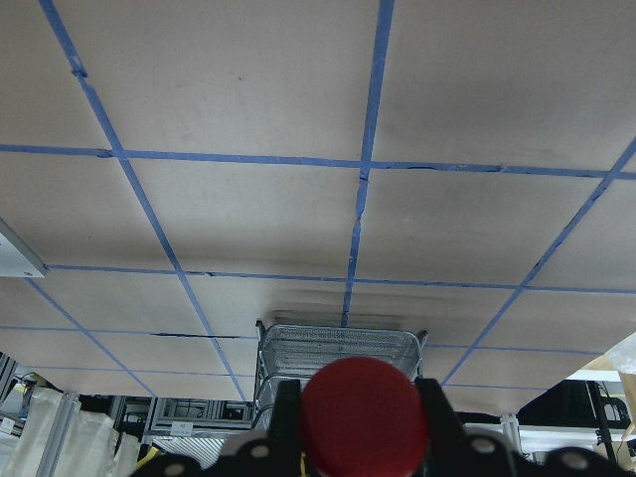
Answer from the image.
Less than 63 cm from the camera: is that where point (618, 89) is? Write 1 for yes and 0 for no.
1
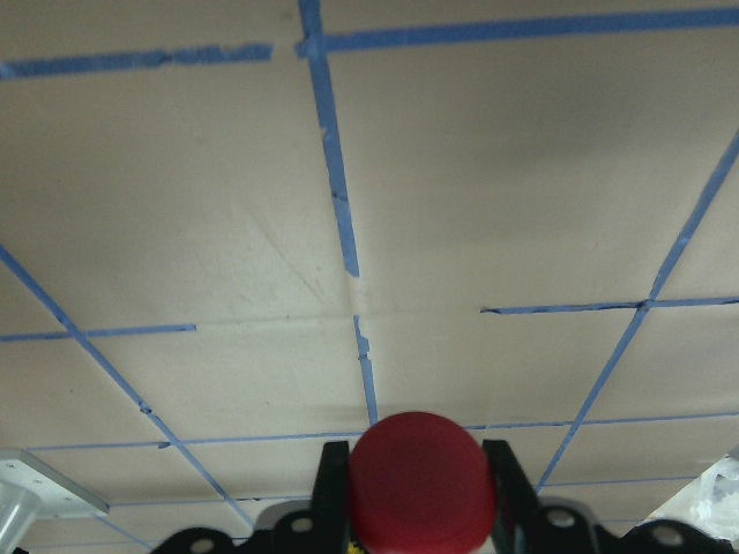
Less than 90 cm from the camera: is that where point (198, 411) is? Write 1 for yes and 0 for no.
1
